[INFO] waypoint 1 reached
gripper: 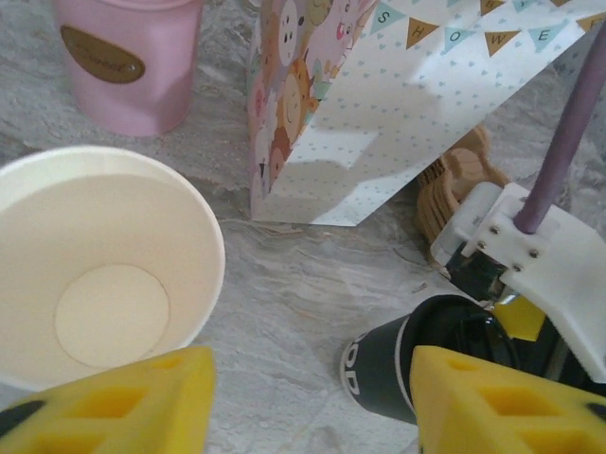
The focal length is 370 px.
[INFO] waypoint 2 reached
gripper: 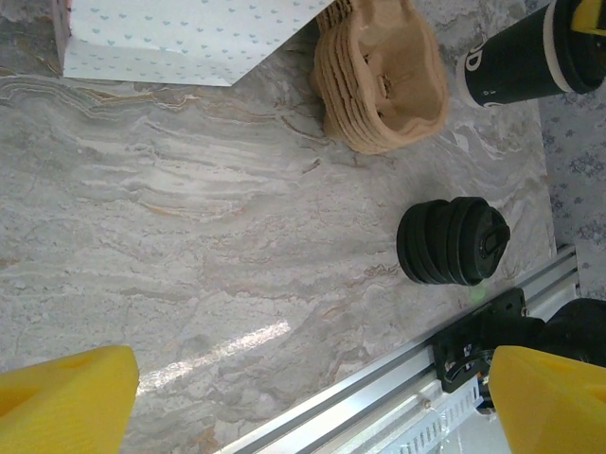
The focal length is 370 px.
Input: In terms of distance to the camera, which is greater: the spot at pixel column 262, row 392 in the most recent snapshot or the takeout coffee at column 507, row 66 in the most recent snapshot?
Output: takeout coffee at column 507, row 66 in the most recent snapshot
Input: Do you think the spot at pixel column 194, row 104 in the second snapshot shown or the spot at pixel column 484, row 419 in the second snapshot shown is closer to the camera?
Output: spot at pixel column 194, row 104 in the second snapshot shown
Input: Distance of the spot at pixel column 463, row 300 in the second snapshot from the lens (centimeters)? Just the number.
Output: 45.5
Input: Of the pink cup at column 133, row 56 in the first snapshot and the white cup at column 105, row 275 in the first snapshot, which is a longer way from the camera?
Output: pink cup
